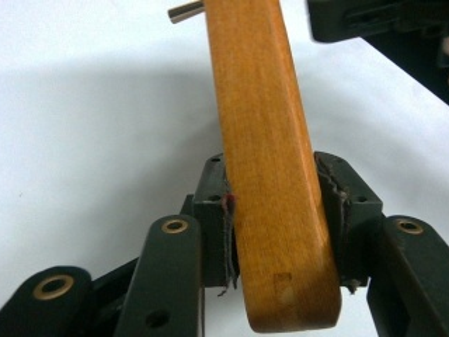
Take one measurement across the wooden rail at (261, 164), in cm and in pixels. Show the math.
Real size ≈ 2.4 cm
Edges: (226, 169), (313, 157)
Size in pixels = √((313 - 226)² + (169 - 157)²) = 88 px
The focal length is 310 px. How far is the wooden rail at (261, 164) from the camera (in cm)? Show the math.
Distance from the camera = focal length · real size / size in pixels = 310 · 2.4 / 88 = 8.5 cm
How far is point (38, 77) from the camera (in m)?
0.19
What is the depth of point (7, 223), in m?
0.14
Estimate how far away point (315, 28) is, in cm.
15.7
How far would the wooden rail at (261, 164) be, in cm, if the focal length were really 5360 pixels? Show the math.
Distance from the camera = focal length · real size / size in pixels = 5360 · 2.4 / 88 = 146.2 cm
